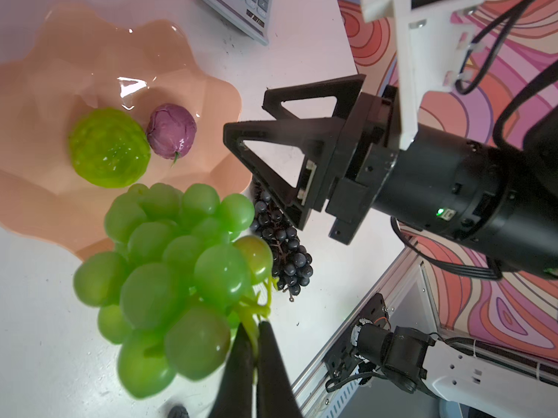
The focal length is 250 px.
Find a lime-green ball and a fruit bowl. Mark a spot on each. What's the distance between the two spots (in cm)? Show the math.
Lime-green ball: pixel (109, 146), depth ~ 22.9 cm
Fruit bowl: pixel (91, 65), depth ~ 25.8 cm
Difference across the image ~ 9.0 cm
Depth difference = 25.8 - 22.9 = 2.9 cm
Total distance = sqrt(difference across the image**2 + depth difference**2) = sqrt(9.0**2 + 2.9**2) = 9.5 cm
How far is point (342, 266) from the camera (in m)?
0.509
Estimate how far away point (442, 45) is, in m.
0.120
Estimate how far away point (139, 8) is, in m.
0.317
